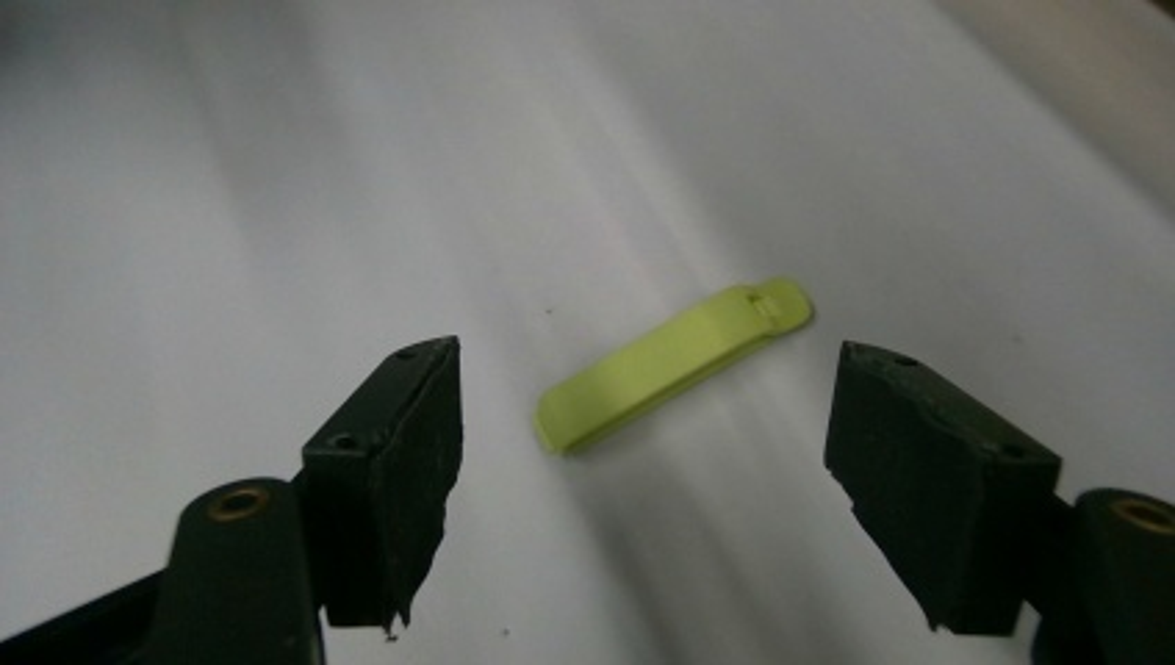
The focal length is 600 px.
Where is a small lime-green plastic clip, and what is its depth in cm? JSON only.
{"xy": [727, 325], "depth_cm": 13.2}
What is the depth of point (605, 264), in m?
0.16
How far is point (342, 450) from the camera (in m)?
0.07
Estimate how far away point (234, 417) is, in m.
0.16
